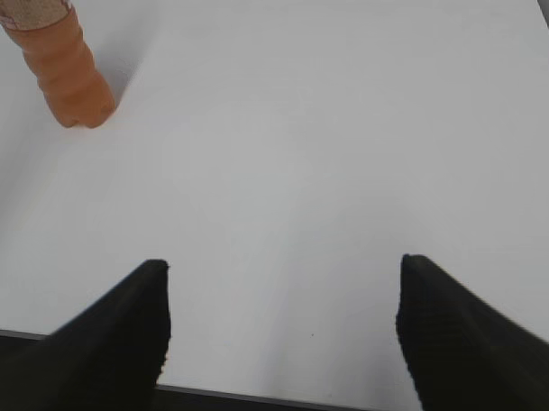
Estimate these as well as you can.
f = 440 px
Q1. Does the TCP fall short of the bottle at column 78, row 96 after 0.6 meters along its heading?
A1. No.

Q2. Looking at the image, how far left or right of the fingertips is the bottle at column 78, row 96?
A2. Left by 19.4 centimeters.

